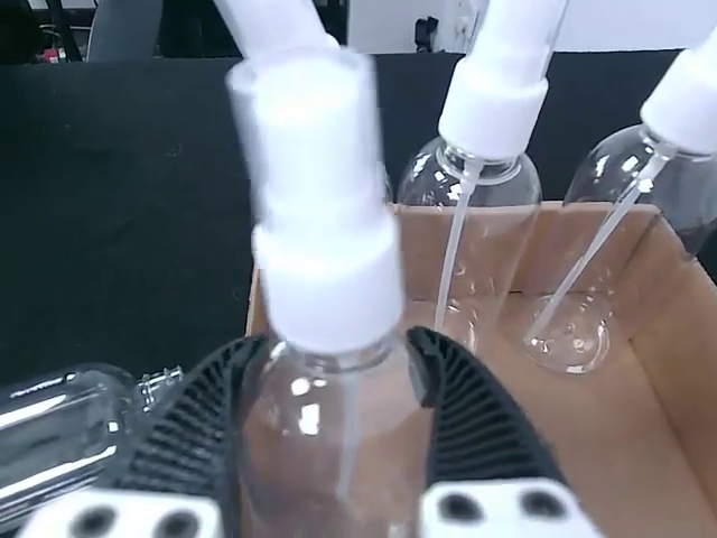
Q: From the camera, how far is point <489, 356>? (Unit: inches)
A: 8.1 in
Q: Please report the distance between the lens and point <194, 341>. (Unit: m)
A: 0.203 m
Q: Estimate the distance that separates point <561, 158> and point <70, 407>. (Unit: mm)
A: 264 mm
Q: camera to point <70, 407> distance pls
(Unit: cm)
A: 18.2 cm
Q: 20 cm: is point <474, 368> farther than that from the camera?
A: no
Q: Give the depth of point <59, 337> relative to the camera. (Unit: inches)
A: 8.1 in
